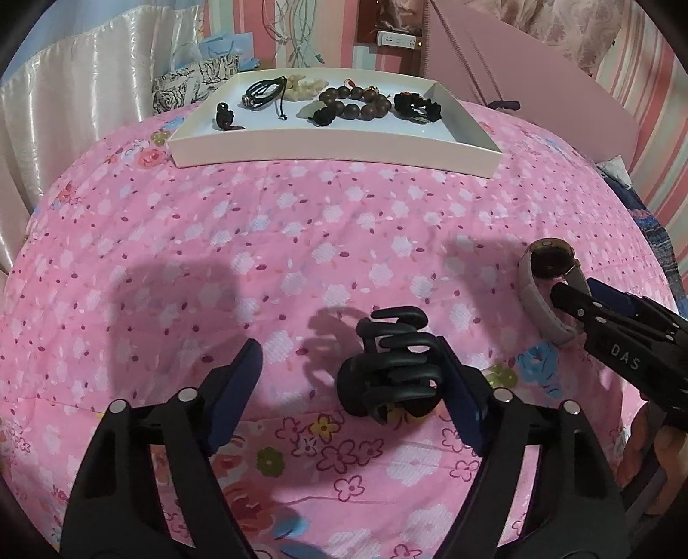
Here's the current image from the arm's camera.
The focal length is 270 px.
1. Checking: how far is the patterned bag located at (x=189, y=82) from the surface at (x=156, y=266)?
About 55.6 cm
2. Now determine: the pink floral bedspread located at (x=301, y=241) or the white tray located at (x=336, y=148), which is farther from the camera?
The white tray
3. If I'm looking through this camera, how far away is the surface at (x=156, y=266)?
About 15.1 cm
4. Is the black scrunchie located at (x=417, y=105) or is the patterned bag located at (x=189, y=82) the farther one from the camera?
The patterned bag
